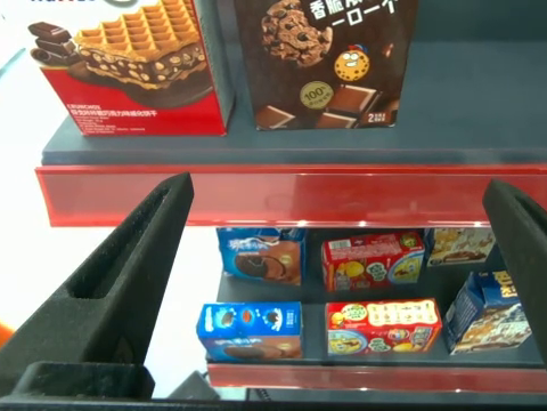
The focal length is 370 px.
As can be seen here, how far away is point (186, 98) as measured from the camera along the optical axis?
8.87 inches

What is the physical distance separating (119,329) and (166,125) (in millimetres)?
178

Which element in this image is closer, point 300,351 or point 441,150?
point 441,150

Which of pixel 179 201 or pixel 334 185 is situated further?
pixel 334 185

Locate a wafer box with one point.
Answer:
(132, 63)

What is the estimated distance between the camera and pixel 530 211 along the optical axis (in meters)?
0.101

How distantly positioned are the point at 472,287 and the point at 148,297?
0.444m

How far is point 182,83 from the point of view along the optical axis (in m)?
0.218

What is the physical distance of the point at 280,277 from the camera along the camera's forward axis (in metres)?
0.593

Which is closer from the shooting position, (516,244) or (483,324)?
(516,244)

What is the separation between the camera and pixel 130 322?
0.288 ft

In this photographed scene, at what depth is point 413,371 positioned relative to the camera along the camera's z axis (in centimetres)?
50.2

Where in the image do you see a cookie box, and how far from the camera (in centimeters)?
(326,57), 20.1 centimeters

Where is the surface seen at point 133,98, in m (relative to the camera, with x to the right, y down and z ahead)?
(-0.081, -0.062, 0.227)

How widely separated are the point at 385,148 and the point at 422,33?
5.55 inches

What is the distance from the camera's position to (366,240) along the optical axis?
0.540m

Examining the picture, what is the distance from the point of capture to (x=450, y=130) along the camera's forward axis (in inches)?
8.88

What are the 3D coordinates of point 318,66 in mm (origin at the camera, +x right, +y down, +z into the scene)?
(25, -76, 205)

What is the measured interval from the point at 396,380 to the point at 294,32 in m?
0.495
